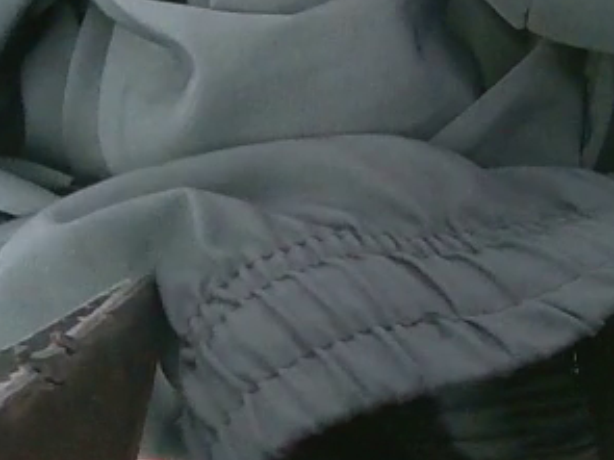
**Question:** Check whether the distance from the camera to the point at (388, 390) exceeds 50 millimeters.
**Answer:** yep

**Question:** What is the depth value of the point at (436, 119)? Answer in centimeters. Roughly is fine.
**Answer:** 16

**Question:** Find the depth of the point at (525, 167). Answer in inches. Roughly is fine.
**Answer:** 6

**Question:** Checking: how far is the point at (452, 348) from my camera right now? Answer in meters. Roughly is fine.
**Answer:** 0.12

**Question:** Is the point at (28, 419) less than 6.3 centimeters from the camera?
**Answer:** nope

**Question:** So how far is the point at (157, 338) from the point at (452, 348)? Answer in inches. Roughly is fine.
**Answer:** 2

